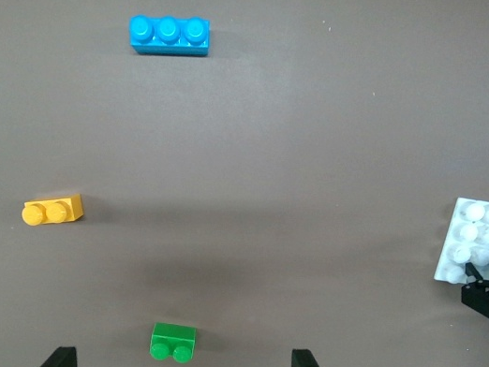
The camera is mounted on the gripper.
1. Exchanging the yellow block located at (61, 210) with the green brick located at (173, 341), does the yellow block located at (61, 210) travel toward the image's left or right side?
right
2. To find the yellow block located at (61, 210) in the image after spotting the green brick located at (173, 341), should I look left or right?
left
